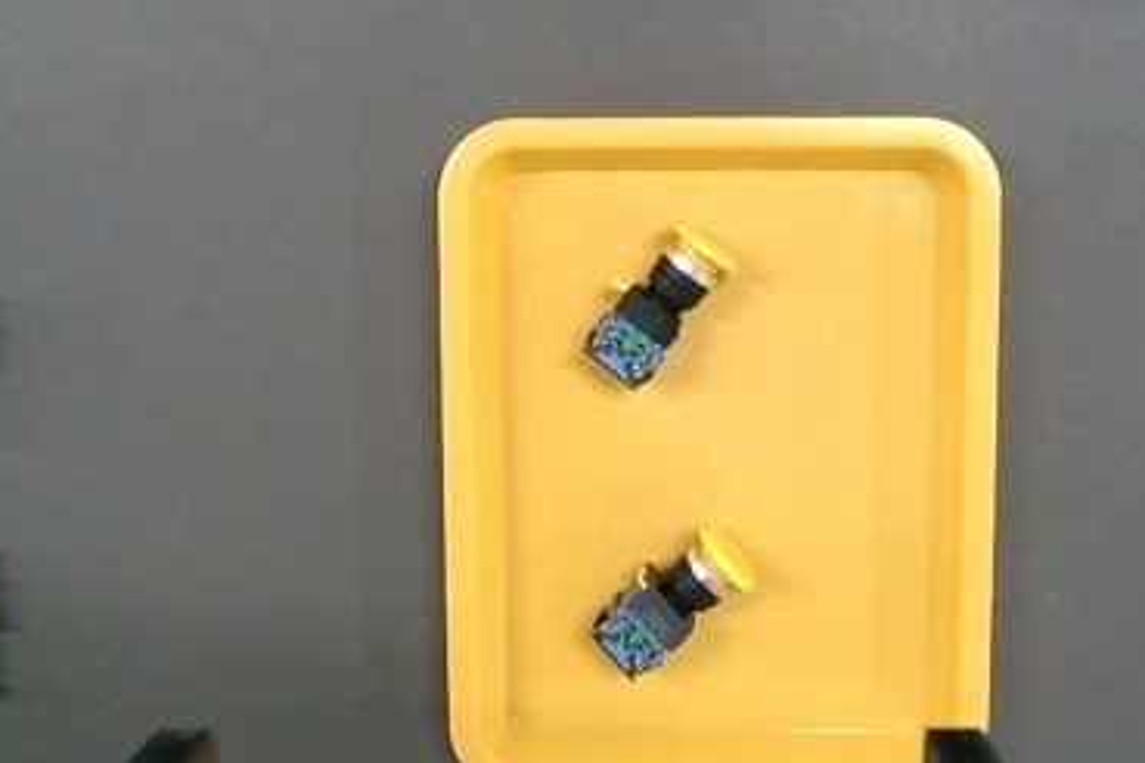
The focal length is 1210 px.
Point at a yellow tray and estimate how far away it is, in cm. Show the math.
Position in the image: (814, 420)
Endpoints: (445, 459), (994, 459)
Apparent size = 994 − 445 = 549 px
Physical size ≈ 26.6 cm
Distance = focal length × physical size ÷ apparent size = 1210 × 26.6 ÷ 549 = 58.6 cm
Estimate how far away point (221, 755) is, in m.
0.633
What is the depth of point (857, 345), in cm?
59.7
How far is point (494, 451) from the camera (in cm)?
60.2
